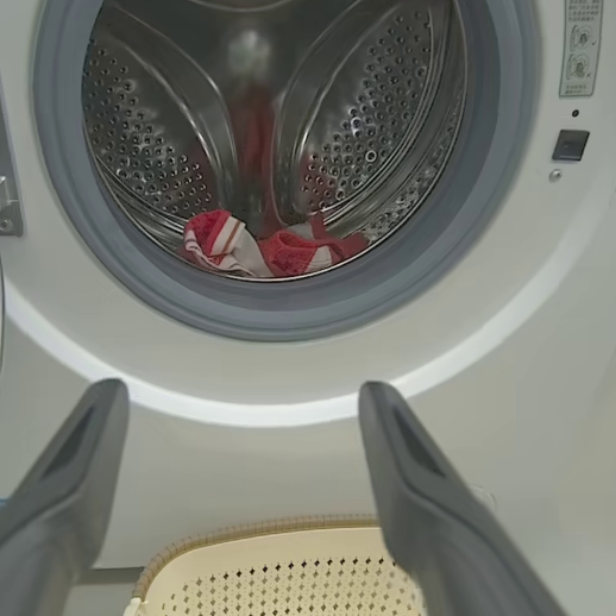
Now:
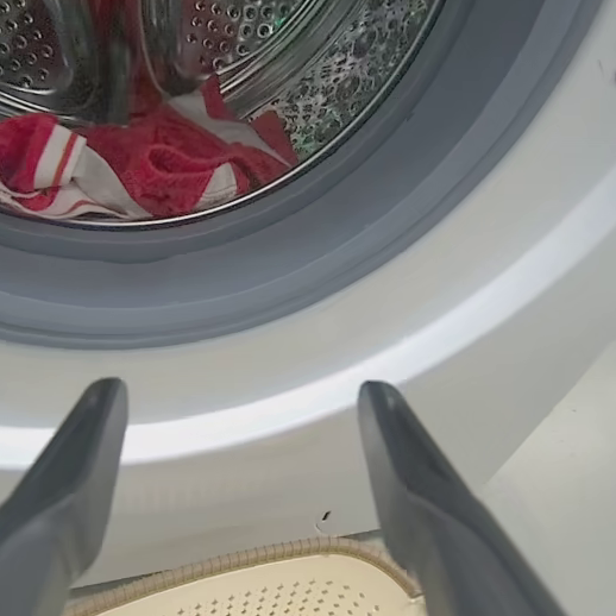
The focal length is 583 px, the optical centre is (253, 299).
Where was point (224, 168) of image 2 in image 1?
[323, 248]
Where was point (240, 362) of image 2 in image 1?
[334, 366]
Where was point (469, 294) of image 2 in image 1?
[488, 324]
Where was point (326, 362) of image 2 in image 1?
[393, 372]
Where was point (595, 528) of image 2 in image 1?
out of view
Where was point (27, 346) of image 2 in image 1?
[207, 337]
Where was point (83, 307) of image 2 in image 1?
[242, 312]
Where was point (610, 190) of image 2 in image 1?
[568, 248]
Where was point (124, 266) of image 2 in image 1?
[264, 297]
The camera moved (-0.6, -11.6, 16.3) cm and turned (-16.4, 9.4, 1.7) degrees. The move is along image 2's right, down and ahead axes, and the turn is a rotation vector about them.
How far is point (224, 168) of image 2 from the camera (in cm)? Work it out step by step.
Match in image 1: (323, 248)
Lens distortion: small
Corrected for the turn = (323, 248) rotated by (16.4, -9.4, -1.7) degrees = (224, 70)
Disparity in y = 70 − 168 = -98 px
Pixels from centre = 70 − 299 = -229 px
Depth = (focal length × move down − pixels from centre × move ahead) / disparity = (583 × (-11.6) − (-229) × 16.3) / (-98) = (-6762.8 − (-3732.7)) / (-98) = -3030.1 / (-98) = 30.9 cm
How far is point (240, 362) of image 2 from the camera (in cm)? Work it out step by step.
Match in image 1: (334, 366)
Lens distortion: small
Corrected for the turn = (334, 366) rotated by (16.4, -9.4, -1.7) degrees = (237, 197)
Disparity in y = 197 − 362 = -165 px
Pixels from centre = 197 − 299 = -102 px
Depth = (focal length × move down − pixels from centre × move ahead) / disparity = (583 × (-11.6) − (-102) × 16.3) / (-165) = (-6762.8 − (-1662.6)) / (-165) = -5100.2 / (-165) = 30.9 cm
